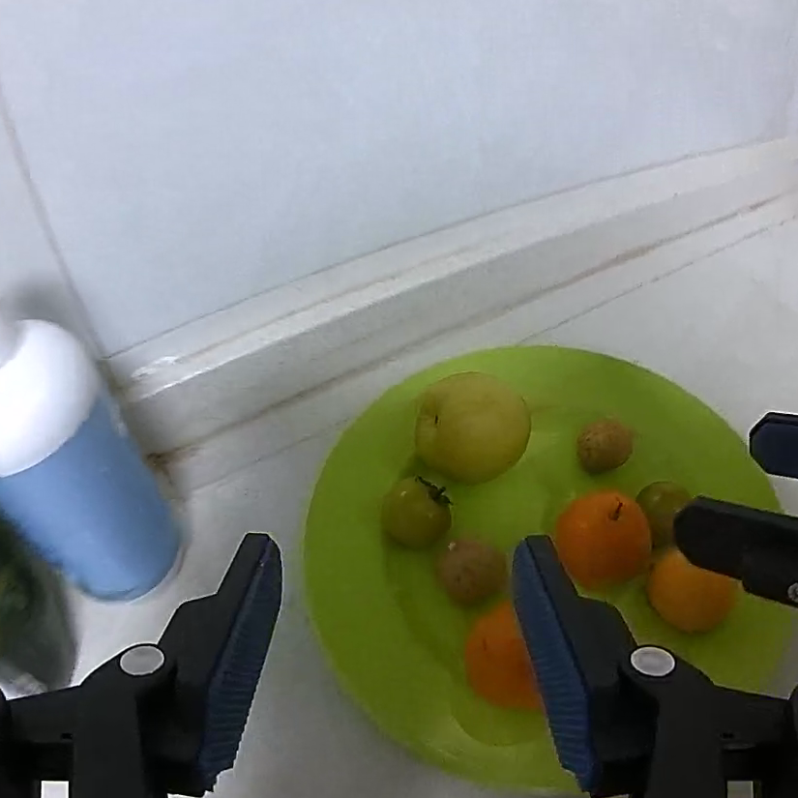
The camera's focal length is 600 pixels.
(1) Which is the smaller physical object here, the green tomato at pixel x=415, y=512 or the pale pear?
Solution: green tomato
(2) If the robot picked up the blue pump bottle and carried it to the green tomato at pixel x=415, y=512, would that object end up farther from the camera or closer to it than where it started?
Solution: farther
(3) When the green plate at pixel x=364, y=514 is moved to the blue pump bottle, does it go right or left in the photo?
Solution: left
(4) To place the blue pump bottle at the pale pear, which direction across the image would it travel, left or right?
Solution: right
(5) What displacement of the stem at pixel x=615, y=510, in camera-frame left/right, up/down and forward/back, would make it coincide with the green tomato at pixel x=415, y=512? [cm] Count right and up and forward as positive.
Solution: -7.8, -0.3, 2.1
(6) Look at the blue pump bottle. Is the pale pear farther from the camera than that, or closer?
Solution: farther
